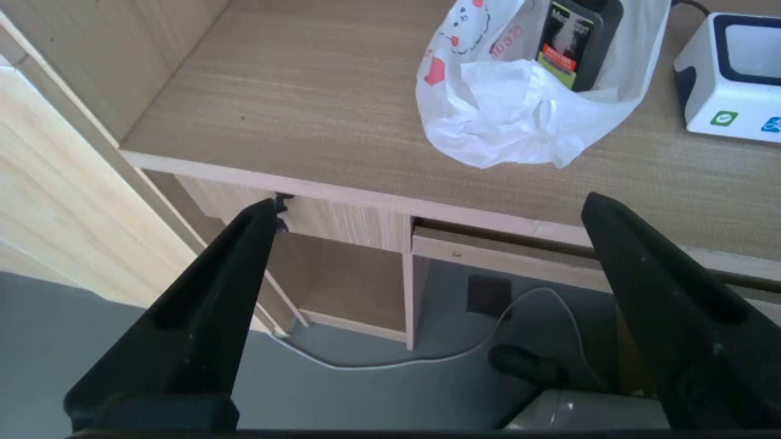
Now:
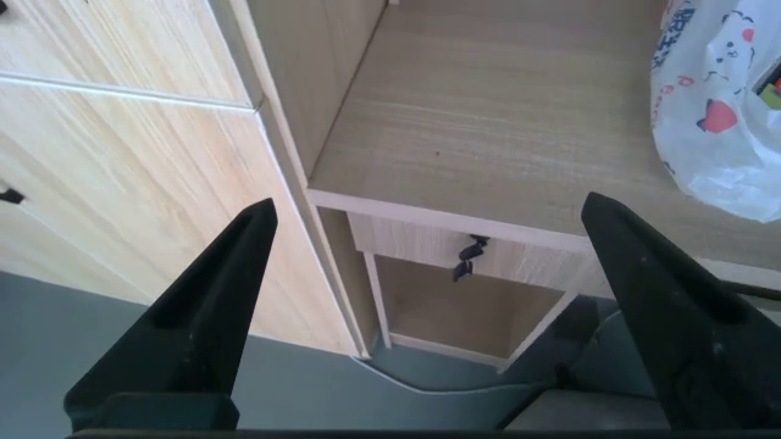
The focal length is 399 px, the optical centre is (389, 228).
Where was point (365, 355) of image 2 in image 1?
[280, 332]
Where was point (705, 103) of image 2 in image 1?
[431, 61]
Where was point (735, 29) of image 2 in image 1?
out of view
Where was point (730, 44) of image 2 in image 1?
[462, 9]
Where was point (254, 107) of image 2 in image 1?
[12, 65]
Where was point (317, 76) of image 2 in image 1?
[117, 46]
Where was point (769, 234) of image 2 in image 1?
[516, 184]
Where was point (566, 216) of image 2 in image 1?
[340, 170]
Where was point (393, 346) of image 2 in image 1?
[310, 325]
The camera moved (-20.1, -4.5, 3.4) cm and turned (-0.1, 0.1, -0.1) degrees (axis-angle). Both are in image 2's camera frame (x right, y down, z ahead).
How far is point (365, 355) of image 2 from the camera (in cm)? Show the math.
Match in image 1: (280, 332)
Lens distortion: small
With the camera's turn undone = (280, 332) rotated by (0.1, -0.1, 0.1) degrees = (279, 331)
Shift in x = 279 - 365 = -86 px
Pixels from centre = 279 - 389 = -110 px
Depth = (focal length · move right - pixels from centre · move ahead) / shift = (399 · (-20.1) - (-110) · 3.4) / (-86) = (-8019.9 - (-374)) / (-86) = -7645.9 / (-86) = 88.9 cm
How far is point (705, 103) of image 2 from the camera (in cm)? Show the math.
Match in image 1: (431, 61)
Lens distortion: small
With the camera's turn undone = (431, 61) rotated by (0.1, -0.1, 0.1) degrees = (431, 60)
Shift in x = 431 - 705 = -274 px
Pixels from centre = 431 - 389 = 42 px
Depth = (focal length · move right - pixels from centre · move ahead) / shift = (399 · (-20.1) - 42 · 3.4) / (-274) = (-8019.9 - 142.8) / (-274) = -8162.7 / (-274) = 29.8 cm
